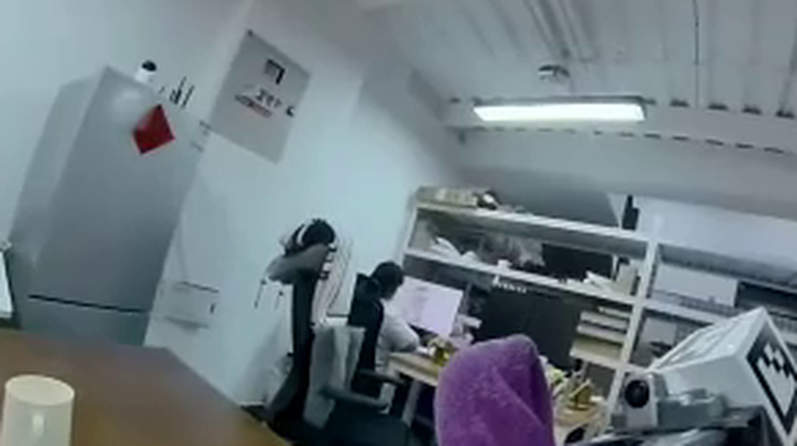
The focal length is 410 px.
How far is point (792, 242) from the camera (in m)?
2.788
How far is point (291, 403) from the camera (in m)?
1.595
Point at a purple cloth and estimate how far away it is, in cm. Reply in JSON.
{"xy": [491, 398], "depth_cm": 15.7}
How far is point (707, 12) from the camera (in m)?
1.899
